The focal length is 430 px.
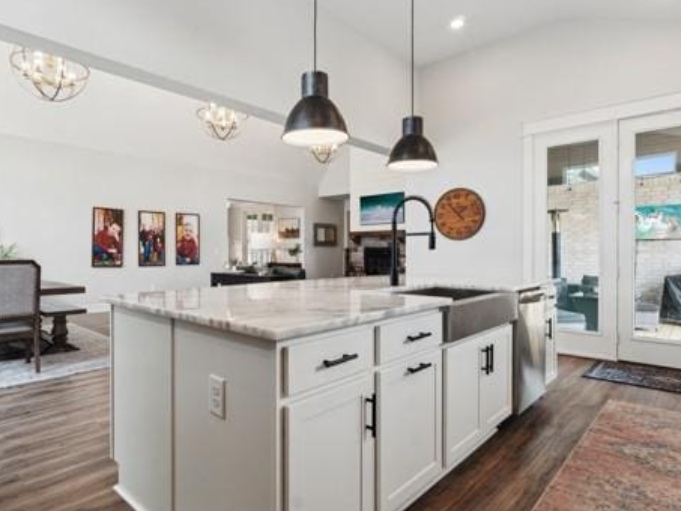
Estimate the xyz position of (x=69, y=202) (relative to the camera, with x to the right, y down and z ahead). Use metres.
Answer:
(-4.77, -0.94, 7.06)

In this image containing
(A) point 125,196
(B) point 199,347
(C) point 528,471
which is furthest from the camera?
(A) point 125,196

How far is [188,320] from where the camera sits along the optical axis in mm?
1462

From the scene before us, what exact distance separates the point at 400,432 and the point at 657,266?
387cm

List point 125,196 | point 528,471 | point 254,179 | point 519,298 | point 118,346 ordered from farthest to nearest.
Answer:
1. point 254,179
2. point 125,196
3. point 519,298
4. point 528,471
5. point 118,346

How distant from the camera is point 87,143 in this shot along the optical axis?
7198mm

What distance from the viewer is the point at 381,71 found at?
16.4 feet

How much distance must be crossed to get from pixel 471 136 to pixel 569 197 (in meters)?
1.34

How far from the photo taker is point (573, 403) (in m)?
3.36

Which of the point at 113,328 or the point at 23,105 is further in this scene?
the point at 23,105

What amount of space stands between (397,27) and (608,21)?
2.07m

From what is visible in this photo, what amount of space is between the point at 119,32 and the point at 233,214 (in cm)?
1173

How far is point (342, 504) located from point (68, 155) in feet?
25.5

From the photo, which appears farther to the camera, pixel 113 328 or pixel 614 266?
pixel 614 266

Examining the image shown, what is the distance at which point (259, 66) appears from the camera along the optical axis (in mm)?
3485

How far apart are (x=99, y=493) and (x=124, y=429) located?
34 centimetres

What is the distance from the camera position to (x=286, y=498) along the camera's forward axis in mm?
1250

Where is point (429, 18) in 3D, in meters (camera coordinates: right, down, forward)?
(0.90, -2.46, 4.51)

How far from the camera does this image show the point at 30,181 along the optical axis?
661 centimetres

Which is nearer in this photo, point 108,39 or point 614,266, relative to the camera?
point 108,39

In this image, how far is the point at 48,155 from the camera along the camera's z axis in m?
6.80

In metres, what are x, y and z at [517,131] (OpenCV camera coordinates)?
(2.01, -1.42, 5.09)

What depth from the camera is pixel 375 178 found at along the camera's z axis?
986 centimetres
